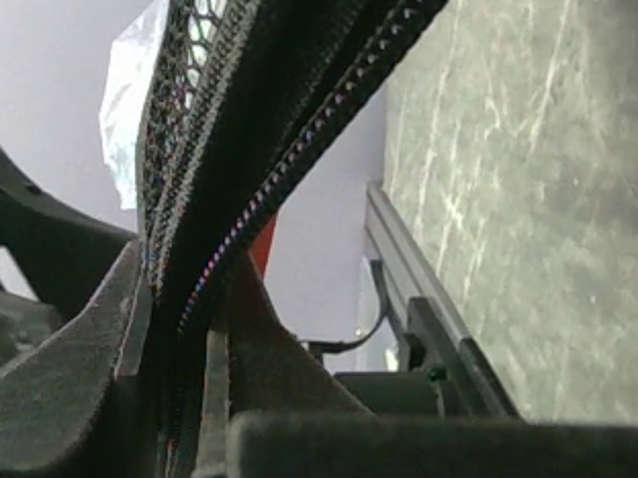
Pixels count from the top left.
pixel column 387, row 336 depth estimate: 25.4 inches
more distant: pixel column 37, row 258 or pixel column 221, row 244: pixel column 37, row 258
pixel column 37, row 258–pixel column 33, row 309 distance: 3.3 inches
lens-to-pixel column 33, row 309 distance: 11.4 inches
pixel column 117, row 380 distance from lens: 3.4 inches
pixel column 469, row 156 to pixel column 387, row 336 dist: 8.0 inches
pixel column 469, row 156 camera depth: 18.9 inches
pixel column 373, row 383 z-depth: 19.2 inches
